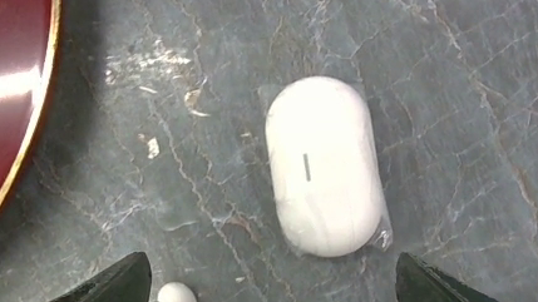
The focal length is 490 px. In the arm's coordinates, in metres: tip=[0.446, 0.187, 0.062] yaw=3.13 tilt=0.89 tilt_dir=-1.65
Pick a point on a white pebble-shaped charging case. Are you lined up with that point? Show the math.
White pebble-shaped charging case: pixel (321, 147)
Going straight down, the gripper lands at: (263, 259)
Error right in the picture: about 0.021 m
Error up in the picture: about 0.041 m
Picture right, in the arm's axes = (cos(yaw), sin(yaw)) = (cos(3.13), sin(3.13)) = (-1.000, 0.012)
Picture up, in the arm's axes = (-sin(yaw), cos(yaw)) = (-0.012, -1.000)
Move = error right * picture right + error up * picture up = 0.021 * (-1.000, 0.012) + 0.041 * (-0.012, -1.000) = (-0.021, -0.041) m
New position = tip + move = (0.446, 0.187) + (-0.021, -0.041) = (0.425, 0.146) m
Distance to move = sqrt((-0.021)^2 + (-0.041)^2) = 0.046 m
Lined up (within 0.02 m)? 0.046 >= 0.02, so no
